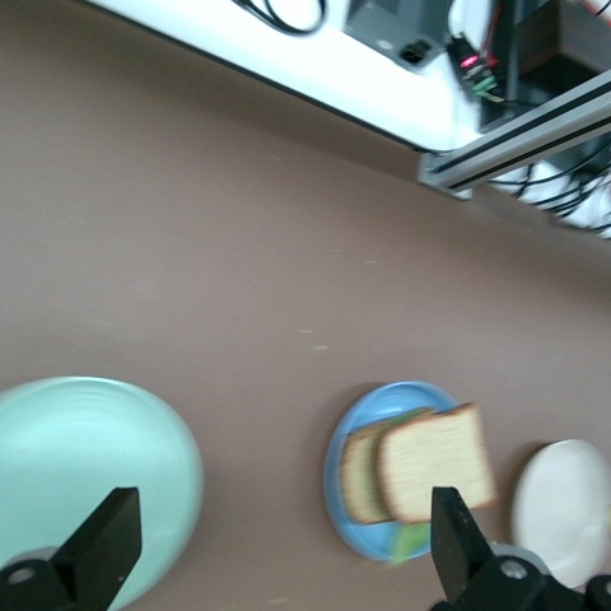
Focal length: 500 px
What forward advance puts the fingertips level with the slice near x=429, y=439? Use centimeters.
31.0 cm
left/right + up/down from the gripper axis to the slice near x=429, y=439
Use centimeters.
Right: 11.8 cm and down: 9.1 cm
